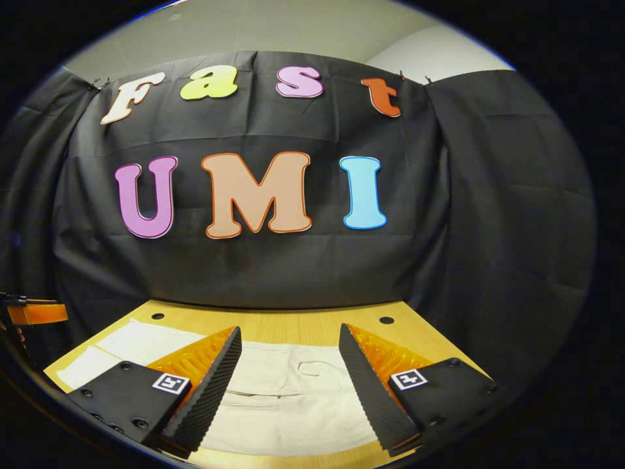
Seen from the camera, the table at (287, 322) lies at a depth of 633 millimetres.
The distance from the camera to the trousers at (290, 397) is 304 millimetres.
Relative to the camera, the spot at (307, 270) sits at a depth of 696 millimetres.
Looking through the camera, the spot at (299, 206) is about 654 millimetres away.
